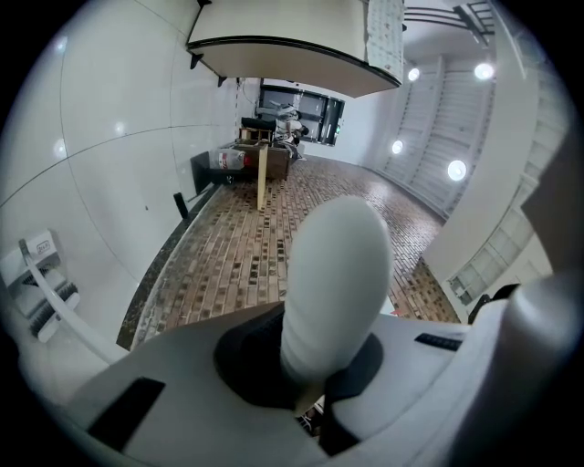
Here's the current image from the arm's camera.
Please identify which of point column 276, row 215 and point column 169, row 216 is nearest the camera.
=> point column 169, row 216
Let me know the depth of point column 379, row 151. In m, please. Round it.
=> 5.0 m
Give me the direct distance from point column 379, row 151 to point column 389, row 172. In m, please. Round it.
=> 1.0 m
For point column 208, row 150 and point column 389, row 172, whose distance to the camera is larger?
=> point column 389, row 172
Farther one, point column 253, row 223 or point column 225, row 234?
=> point column 253, row 223
